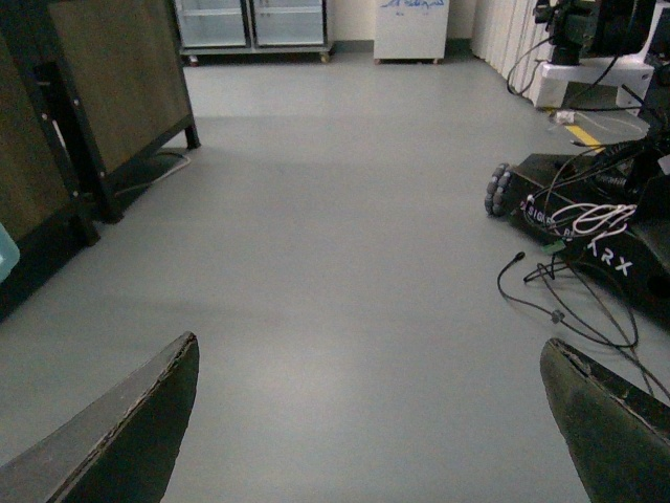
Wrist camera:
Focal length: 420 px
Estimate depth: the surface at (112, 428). 0.068 meters
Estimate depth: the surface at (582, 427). 0.085 meters
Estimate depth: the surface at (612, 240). 0.823 meters
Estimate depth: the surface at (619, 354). 0.744 meters
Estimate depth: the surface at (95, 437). 0.066 meters
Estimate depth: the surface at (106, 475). 0.066 meters
